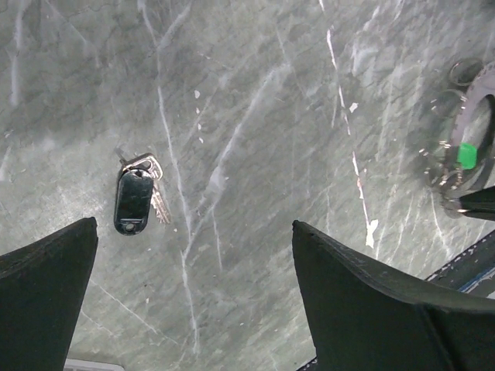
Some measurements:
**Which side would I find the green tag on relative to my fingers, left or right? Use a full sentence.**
For alignment with the green tag, the direction of travel is right.

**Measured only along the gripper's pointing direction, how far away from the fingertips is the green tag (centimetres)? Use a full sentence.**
In the pointing direction, the distance still to close between the jaws and the green tag is 15.5 cm.

